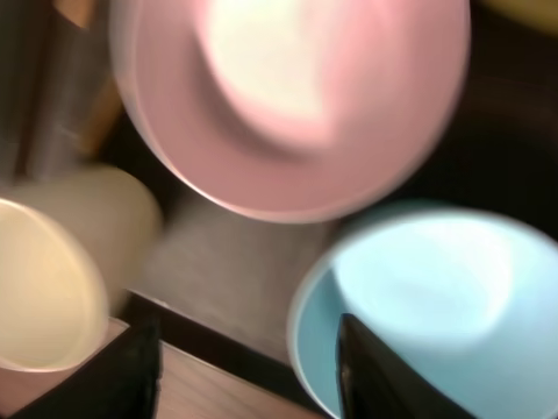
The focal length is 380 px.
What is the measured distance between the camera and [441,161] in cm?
18.8

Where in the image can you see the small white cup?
[5,279]

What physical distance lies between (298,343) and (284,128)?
0.10 m

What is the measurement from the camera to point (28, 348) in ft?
0.49

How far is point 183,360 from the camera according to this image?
0.25 m

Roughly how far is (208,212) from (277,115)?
2.54 inches

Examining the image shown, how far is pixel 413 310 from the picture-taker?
20.9 centimetres

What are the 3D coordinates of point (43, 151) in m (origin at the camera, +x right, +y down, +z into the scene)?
(-0.134, -0.033, 0.202)

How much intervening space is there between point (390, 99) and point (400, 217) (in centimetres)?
5.0

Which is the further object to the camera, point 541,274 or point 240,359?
point 240,359

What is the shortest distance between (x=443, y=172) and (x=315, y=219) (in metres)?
0.08

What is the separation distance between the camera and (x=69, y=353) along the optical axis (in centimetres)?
14.5

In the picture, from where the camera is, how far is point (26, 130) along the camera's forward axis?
0.20 metres

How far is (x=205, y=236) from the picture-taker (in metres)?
0.21

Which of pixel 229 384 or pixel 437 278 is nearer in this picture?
pixel 437 278

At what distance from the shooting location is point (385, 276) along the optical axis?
0.20 metres

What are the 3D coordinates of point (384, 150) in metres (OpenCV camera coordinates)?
(0.042, -0.024, 0.156)

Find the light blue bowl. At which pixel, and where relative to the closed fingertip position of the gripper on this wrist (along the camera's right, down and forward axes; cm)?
(457, 314), offset (10.2, 2.0, 11.1)

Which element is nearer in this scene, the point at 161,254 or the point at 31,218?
the point at 31,218
